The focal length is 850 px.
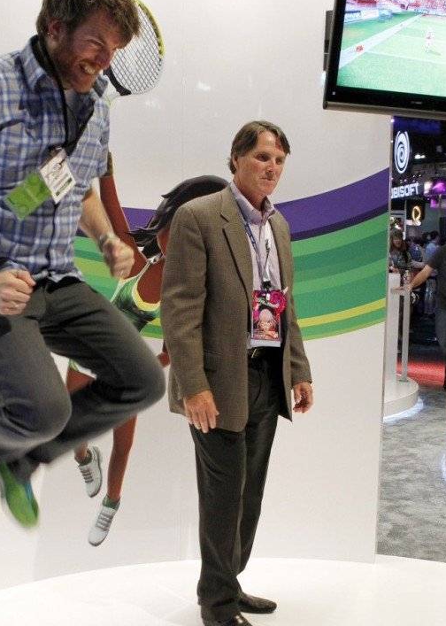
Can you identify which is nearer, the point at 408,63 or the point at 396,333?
the point at 408,63

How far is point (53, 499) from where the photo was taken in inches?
142

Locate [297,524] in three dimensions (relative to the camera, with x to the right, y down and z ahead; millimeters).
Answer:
(366, 1033, 4099)

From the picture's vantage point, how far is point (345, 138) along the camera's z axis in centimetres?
395

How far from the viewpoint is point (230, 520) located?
3.16 m

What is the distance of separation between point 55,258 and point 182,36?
185 cm

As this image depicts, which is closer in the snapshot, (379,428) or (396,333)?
(379,428)

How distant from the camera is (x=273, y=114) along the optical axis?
12.8ft

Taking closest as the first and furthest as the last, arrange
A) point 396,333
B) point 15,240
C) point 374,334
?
point 15,240, point 374,334, point 396,333

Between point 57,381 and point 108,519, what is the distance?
1676mm

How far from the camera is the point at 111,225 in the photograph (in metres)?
2.61

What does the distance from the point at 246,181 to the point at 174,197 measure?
706 mm

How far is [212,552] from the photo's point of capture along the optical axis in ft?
10.5

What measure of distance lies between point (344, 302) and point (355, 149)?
70 cm

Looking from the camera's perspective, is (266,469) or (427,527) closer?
(266,469)

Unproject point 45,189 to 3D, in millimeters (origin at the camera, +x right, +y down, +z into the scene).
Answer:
(-436, -302, 2089)

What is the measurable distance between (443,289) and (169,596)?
4.70 m

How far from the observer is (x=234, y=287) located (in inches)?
120

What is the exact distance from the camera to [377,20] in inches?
130

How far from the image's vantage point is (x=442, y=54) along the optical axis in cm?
346

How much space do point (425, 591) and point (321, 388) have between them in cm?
103

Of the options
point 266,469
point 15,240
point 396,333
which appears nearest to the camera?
point 15,240

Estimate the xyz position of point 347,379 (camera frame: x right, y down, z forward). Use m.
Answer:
(0.59, 0.32, 4.04)
